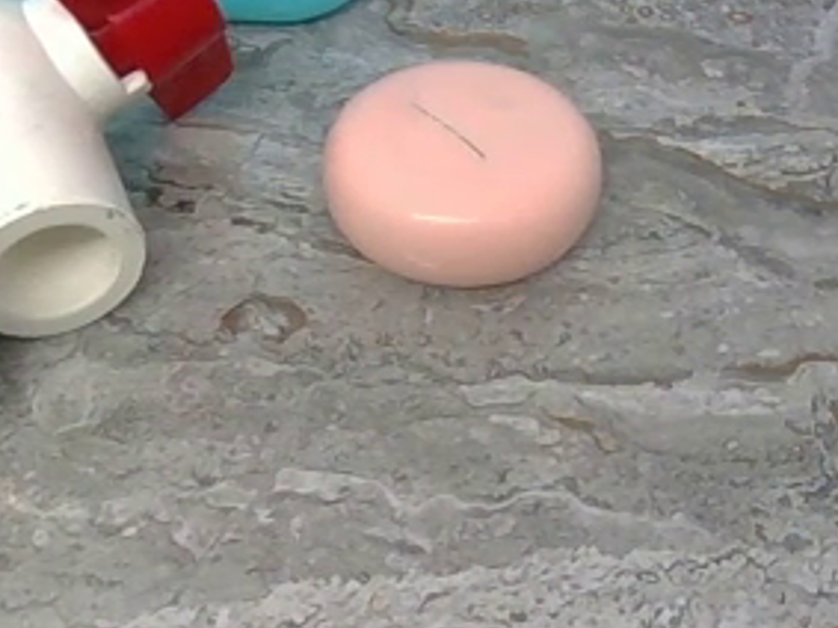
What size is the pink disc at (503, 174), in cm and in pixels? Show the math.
Real size ≈ 4.8 cm
Opposite edges: (324, 174), (602, 174)
Apparent size = 602 - 324 = 278 px
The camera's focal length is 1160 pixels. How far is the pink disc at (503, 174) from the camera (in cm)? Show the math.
Depth = focal length · real size / apparent size = 1160 · 4.8 / 278 = 20.0 cm
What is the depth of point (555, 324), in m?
0.20
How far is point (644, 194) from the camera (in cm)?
22.1
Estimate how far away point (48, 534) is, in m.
0.18
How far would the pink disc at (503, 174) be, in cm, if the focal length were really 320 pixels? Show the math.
Depth = focal length · real size / apparent size = 320 · 4.8 / 278 = 5.5 cm
